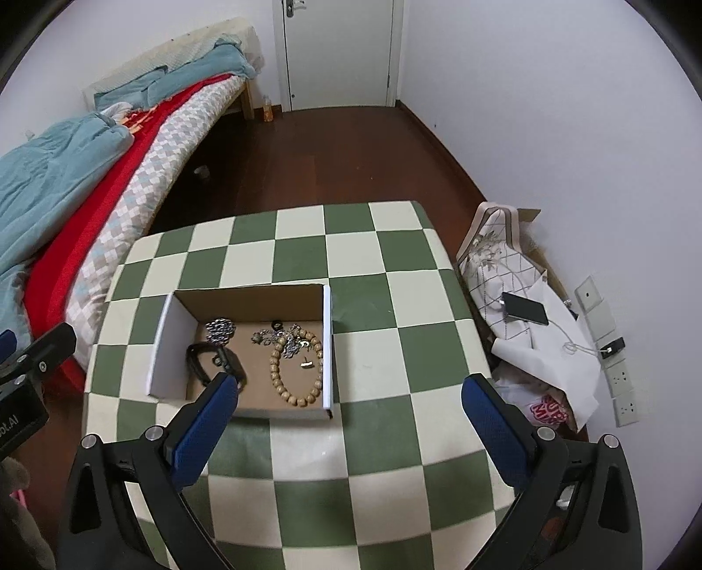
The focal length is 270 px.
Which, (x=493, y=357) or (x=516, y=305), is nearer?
(x=516, y=305)

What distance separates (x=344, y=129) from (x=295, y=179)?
0.669 metres

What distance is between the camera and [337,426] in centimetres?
25.1

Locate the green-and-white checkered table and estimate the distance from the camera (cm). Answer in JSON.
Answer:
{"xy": [395, 351], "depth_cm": 29.6}

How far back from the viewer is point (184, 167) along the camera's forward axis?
4.350ft

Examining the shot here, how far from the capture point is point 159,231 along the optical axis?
1.025 meters

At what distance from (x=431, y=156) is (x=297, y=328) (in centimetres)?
147.9

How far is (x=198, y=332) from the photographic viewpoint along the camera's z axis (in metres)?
0.298

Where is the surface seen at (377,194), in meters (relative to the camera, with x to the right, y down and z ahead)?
(0.126, -0.462, 1.143)

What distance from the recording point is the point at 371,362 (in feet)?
0.948

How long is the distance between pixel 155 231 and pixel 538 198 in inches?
62.84

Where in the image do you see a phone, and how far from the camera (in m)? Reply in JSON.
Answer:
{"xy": [524, 307], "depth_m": 0.597}

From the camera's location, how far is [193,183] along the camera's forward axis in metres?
1.224

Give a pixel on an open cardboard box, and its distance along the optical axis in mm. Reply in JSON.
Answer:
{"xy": [250, 303], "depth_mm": 277}

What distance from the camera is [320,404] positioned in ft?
0.859

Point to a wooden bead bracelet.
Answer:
[299, 373]

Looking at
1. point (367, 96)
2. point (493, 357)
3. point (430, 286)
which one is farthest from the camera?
point (367, 96)

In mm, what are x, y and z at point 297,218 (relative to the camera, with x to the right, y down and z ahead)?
(-81, -125, 408)

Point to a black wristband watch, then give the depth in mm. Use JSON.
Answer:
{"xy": [211, 364], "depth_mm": 279}

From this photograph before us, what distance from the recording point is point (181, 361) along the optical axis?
0.847 feet

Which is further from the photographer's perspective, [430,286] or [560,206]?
[560,206]

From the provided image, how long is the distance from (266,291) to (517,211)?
2.345 ft
